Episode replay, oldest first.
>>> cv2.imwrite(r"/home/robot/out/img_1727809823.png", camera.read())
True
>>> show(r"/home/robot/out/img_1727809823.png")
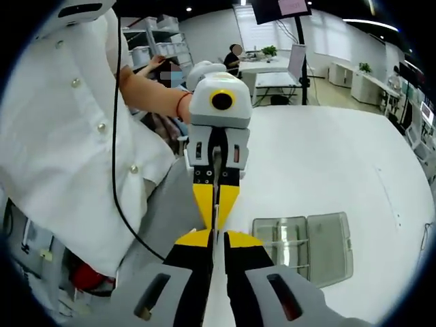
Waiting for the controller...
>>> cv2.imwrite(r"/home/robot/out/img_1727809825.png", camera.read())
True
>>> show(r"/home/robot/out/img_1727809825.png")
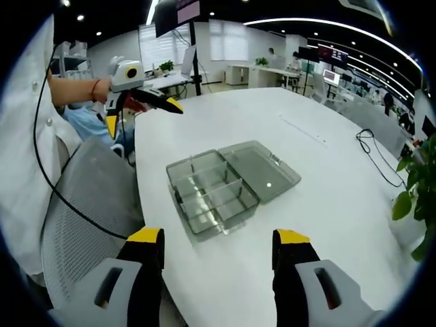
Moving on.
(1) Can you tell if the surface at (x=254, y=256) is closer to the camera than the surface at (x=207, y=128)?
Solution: yep
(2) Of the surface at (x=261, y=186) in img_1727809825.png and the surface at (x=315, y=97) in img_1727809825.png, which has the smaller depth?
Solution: the surface at (x=261, y=186) in img_1727809825.png
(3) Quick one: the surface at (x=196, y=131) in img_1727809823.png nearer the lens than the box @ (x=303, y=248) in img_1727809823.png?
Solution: yep
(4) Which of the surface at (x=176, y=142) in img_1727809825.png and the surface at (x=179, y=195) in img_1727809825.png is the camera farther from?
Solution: the surface at (x=176, y=142) in img_1727809825.png
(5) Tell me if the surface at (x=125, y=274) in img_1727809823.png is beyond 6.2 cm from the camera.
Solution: yep
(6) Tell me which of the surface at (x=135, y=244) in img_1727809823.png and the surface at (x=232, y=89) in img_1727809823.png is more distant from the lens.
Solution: the surface at (x=135, y=244) in img_1727809823.png
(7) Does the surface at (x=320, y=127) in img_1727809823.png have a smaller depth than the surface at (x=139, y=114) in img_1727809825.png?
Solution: yep
